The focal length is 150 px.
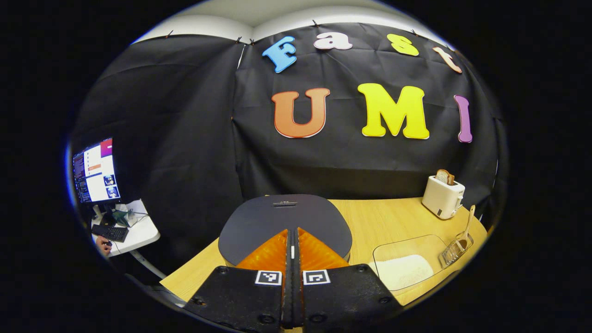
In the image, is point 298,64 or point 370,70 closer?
point 370,70

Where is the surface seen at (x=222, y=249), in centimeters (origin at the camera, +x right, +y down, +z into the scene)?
(-8.9, 11.3, 13.6)

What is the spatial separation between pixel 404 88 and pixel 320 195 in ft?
2.437

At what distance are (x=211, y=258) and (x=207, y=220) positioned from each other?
20.65 inches

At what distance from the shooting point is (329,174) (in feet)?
2.195

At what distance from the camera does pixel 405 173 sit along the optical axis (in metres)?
0.523

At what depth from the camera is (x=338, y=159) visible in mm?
638

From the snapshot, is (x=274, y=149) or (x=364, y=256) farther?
(x=274, y=149)

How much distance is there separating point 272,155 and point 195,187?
18.62 inches

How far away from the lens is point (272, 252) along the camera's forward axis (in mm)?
102

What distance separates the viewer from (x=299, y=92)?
0.661m

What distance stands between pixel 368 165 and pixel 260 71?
872 millimetres

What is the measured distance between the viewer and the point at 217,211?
748 millimetres

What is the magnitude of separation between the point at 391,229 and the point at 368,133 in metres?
0.449

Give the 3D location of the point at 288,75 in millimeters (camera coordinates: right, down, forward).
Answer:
(-35, -590, 664)

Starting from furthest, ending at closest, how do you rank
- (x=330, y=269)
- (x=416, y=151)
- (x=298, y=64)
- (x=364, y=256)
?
(x=298, y=64) > (x=416, y=151) > (x=364, y=256) > (x=330, y=269)

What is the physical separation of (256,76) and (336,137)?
0.650 meters

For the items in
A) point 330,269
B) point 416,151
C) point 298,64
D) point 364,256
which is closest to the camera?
point 330,269

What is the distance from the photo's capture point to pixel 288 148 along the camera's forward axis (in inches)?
28.11

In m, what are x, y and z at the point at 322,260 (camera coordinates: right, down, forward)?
(0.020, 0.078, 0.087)

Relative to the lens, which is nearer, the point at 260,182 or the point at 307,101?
the point at 307,101

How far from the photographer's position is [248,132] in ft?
2.478

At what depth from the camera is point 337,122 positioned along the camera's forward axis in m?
0.618
